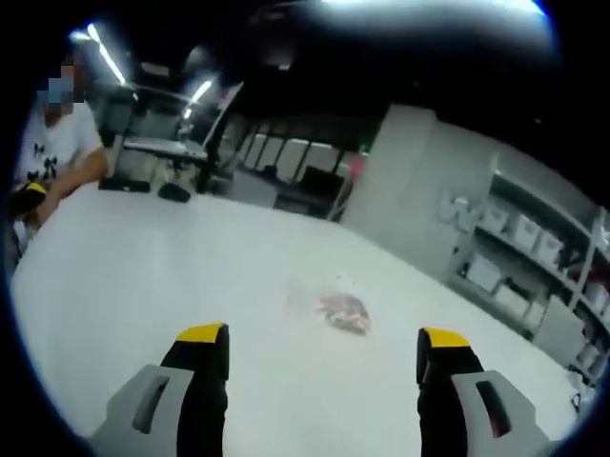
Prompt: Along the viewing direction, how far away is the surface at [489, 237]?
Response: Roughly 1747 millimetres.

Prompt: Is the surface at [323, 315] at a shallower depth than the surface at [451, 147]?
Response: yes

Prompt: I want to know how far the surface at [234, 304] is from the surface at [323, 315].
Response: Roughly 126 millimetres.

Prompt: In this image, which is closer: the surface at [398, 202] or the surface at [234, 304]?
Response: Should be the surface at [234, 304].

